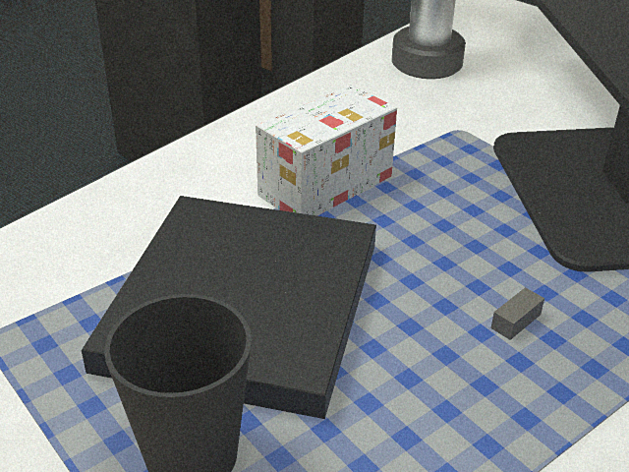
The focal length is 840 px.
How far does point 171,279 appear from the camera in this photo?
2.157 ft

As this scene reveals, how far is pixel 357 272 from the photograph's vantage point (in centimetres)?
66.7

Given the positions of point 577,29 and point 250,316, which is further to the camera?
point 577,29

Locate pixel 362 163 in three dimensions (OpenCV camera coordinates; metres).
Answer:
(0.044, -0.067, 0.779)

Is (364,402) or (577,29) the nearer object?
(364,402)

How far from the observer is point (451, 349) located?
636 mm

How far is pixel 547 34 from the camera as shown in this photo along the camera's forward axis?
43.36 inches

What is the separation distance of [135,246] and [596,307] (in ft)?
1.280

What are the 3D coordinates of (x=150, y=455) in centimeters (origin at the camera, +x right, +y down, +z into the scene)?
(-9.9, 13.3, 51.0)

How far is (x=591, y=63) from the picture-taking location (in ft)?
2.650

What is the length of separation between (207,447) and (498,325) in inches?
10.17

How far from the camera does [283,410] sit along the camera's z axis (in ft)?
1.917

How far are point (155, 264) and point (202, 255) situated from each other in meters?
0.038

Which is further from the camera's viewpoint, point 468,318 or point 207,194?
point 207,194

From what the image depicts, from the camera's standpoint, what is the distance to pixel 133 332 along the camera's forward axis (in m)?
0.515

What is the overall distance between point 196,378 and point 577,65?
691mm

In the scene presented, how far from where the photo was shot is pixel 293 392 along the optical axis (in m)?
0.571
